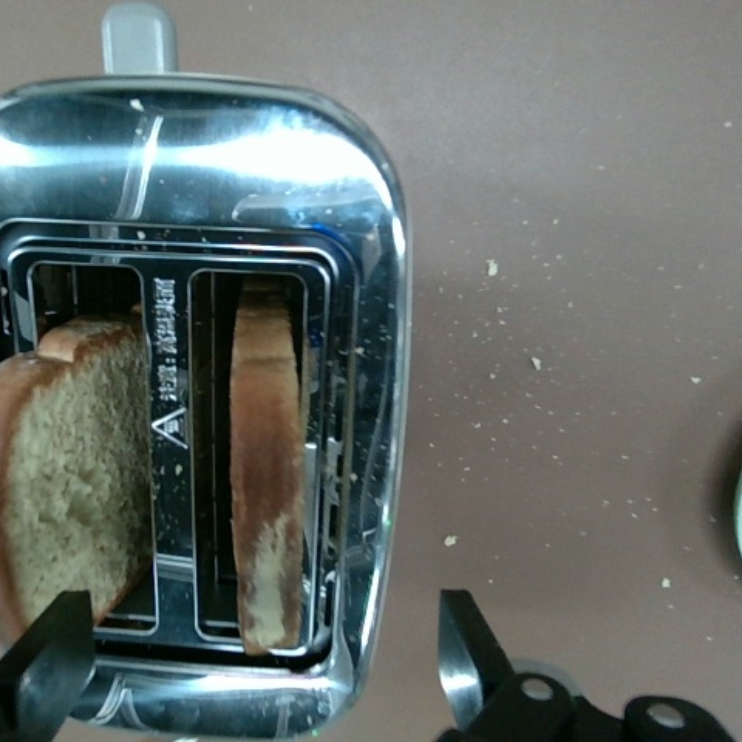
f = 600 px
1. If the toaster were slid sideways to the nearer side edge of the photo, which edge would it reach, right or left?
left
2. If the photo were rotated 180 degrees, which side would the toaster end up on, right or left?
right
